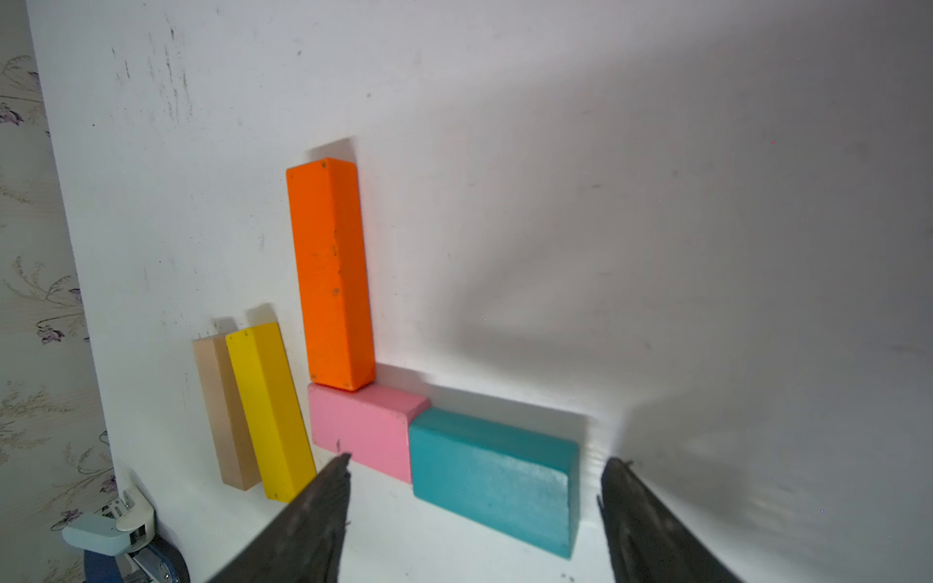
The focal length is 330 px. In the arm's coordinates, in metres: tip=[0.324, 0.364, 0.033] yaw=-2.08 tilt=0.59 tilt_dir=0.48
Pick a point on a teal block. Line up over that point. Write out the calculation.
Teal block: at (492, 474)
Going straight down, the gripper lands at: (496, 460)
Offset right in the picture ≈ -0.002 m
Offset up in the picture ≈ -0.005 m
Picture right, in the arm's axes = (cos(yaw), sin(yaw)) = (cos(-2.08), sin(-2.08)) = (-0.487, -0.873)
Picture up, in the arm's axes = (-sin(yaw), cos(yaw)) = (0.873, -0.487)
Move = offset right × picture right + offset up × picture up = -0.002 × (-0.487, -0.873) + (-0.005) × (0.873, -0.487) = (-0.003, 0.004) m
Goal = tip + move = (0.324, 0.364) + (-0.003, 0.004) = (0.321, 0.368) m
Distance to move = √((-0.003)² + 0.004²) = 0.005 m
Lined up before moving (within 0.02 m)? 0.005 < 0.02, so yes
